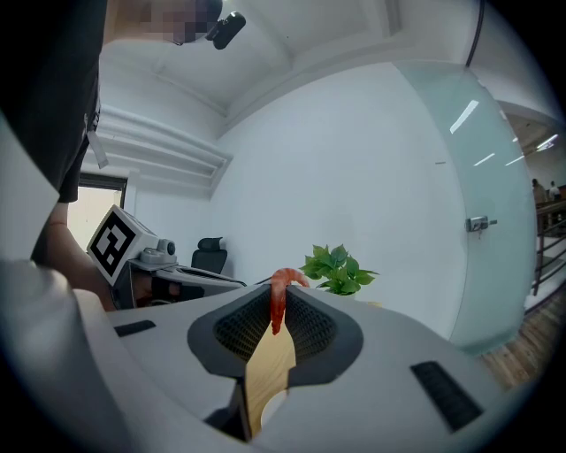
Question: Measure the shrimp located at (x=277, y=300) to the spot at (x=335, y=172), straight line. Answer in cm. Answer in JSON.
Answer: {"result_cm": 93.7}

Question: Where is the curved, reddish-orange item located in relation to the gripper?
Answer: It is between the two dark, textured jaws of the gripper.

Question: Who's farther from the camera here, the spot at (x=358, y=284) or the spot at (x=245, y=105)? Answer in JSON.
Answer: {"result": "spot at (x=245, y=105)"}

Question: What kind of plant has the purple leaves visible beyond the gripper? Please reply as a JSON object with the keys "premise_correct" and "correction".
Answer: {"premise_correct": false, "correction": "The leaves of the plant are green, not purple."}

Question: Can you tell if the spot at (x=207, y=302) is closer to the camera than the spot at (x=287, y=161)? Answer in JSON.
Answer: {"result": true}

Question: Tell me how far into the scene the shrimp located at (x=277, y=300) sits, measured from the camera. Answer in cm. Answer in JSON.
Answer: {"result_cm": 10.2}

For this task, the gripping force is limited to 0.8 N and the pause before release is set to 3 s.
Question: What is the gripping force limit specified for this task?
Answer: The gripping force limit is 0.8 N.

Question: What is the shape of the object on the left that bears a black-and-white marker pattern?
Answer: The object is shaped like a cube.

